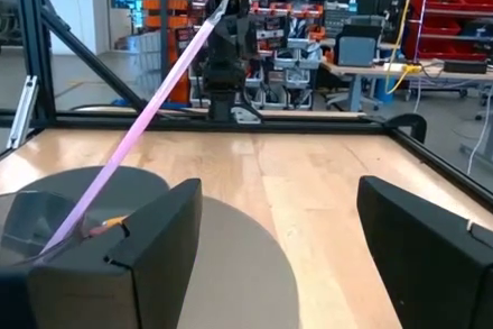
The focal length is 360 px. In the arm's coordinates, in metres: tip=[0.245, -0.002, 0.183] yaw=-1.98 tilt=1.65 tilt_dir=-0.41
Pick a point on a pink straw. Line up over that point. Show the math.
Pink straw: pixel (109, 166)
Spot straight below the gripper: below the image
Gap right in the image ≈ -0.092 m
Gap up in the image ≈ 0.107 m
Image right, in the arm's axes = (cos(yaw), sin(yaw)) = (cos(-1.98), sin(-1.98)) = (-0.398, -0.917)
Image up, in the arm's axes = (-sin(yaw), cos(yaw)) = (0.917, -0.398)
Move = gap right × image right + gap up × image up = -0.092 × (-0.398, -0.917) + 0.107 × (0.917, -0.398) = (0.135, 0.042) m
New position = tip + move = (0.245, -0.002) + (0.135, 0.042) = (0.380, 0.040) m
Length of the move = √(0.135² + 0.042²) = 0.141 m
Lined up before the move (within 0.02 m)? 0.141 ≥ 0.02, so no
